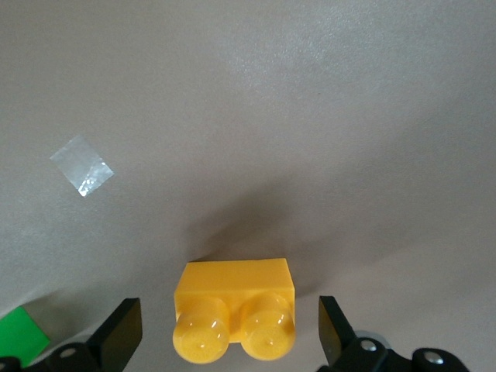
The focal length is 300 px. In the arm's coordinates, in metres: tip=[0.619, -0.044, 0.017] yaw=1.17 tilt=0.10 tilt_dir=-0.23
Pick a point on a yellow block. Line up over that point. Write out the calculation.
Yellow block: pixel (234, 311)
Spot straight below the gripper: (231, 302)
Offset right in the picture ≈ 0.002 m
Offset up in the picture ≈ 0.001 m
Picture right, in the arm's axes = (cos(yaw), sin(yaw)) = (cos(1.17), sin(1.17)) = (0.390, 0.921)
Picture up, in the arm's axes = (-sin(yaw), cos(yaw)) = (-0.921, 0.390)
Move = offset right · picture right + offset up · picture up = 0.002 · (0.390, 0.921) + 0.001 · (-0.921, 0.390) = (0.000, 0.002) m
Target = tip + move = (0.619, -0.044) + (0.000, 0.002) = (0.619, -0.042) m
Distance to move = √(0.000² + 0.002²) = 0.002 m
Lined up before the move (within 0.02 m)? 0.002 < 0.02, so yes
